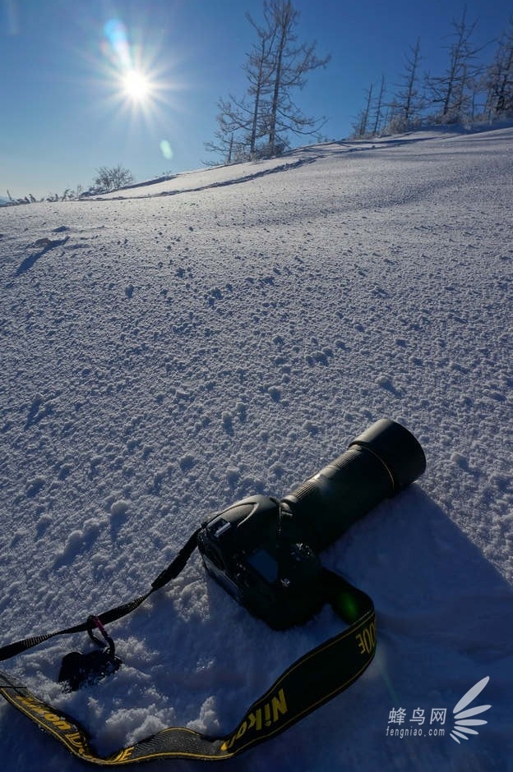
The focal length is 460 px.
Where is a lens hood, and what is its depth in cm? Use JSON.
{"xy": [394, 451], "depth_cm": 56.0}
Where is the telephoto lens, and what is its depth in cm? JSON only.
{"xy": [355, 482], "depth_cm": 54.6}
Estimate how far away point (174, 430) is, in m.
0.718
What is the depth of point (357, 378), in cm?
78.6
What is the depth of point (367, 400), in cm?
73.6
